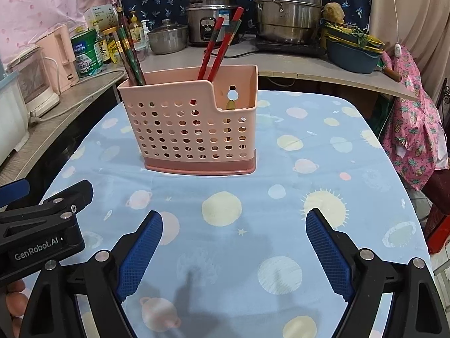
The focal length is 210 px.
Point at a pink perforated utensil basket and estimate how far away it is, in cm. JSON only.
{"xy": [184, 128], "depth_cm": 26.0}
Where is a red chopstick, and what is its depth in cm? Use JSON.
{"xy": [219, 20], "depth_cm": 23.4}
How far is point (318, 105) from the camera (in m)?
0.47
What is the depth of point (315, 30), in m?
0.67
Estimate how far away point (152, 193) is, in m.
0.29
